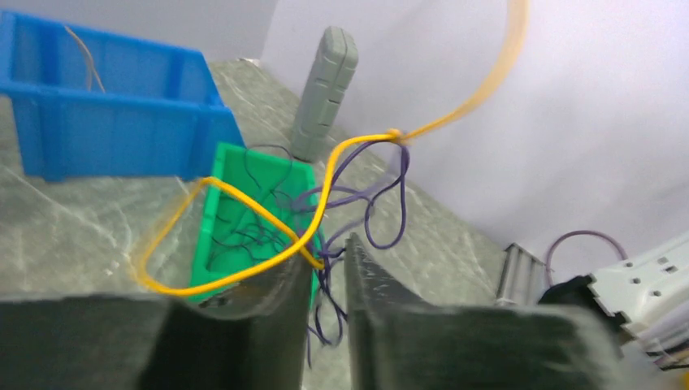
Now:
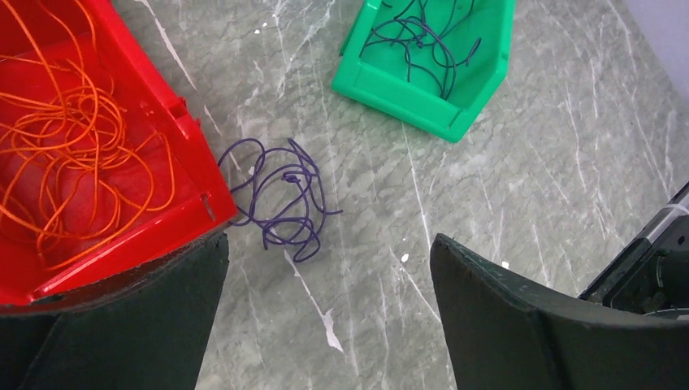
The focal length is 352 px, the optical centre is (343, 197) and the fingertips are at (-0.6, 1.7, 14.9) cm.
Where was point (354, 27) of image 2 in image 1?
[197, 245]
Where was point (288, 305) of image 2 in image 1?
out of view
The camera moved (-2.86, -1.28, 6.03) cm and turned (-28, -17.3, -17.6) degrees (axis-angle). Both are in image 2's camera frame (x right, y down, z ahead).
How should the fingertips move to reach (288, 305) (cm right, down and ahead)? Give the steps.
Same point in image 1: out of view, so can't triangulate
Depth by eye ≈ 25.6 cm
Right of the camera = (x − centre x) × depth / focal length = (288 − 343) × 25.6 / 352 = -4.0 cm
Down from the camera = (y − centre y) × depth / focal length = (305 − 197) × 25.6 / 352 = 7.9 cm
Offset = (right, down, depth) − fingertips = (-4.0, 7.9, 25.6) − (-0.6, 1.7, 14.9) = (-3.4, 6.2, 10.7) cm
Is that point where the fingertips would close? no
